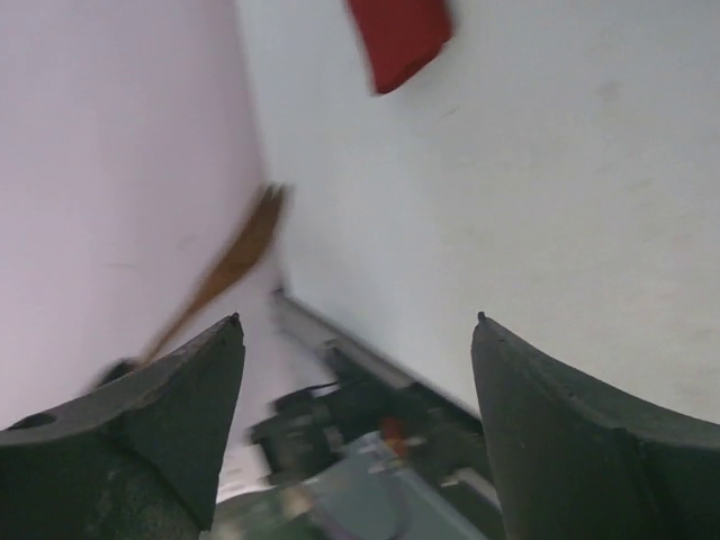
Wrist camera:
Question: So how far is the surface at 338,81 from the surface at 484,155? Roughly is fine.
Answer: 20 centimetres

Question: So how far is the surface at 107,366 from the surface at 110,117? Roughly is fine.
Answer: 35 centimetres

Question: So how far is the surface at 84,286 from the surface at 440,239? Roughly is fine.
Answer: 52 centimetres

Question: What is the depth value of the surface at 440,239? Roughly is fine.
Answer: 41 centimetres

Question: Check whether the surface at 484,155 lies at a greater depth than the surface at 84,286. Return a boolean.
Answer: false

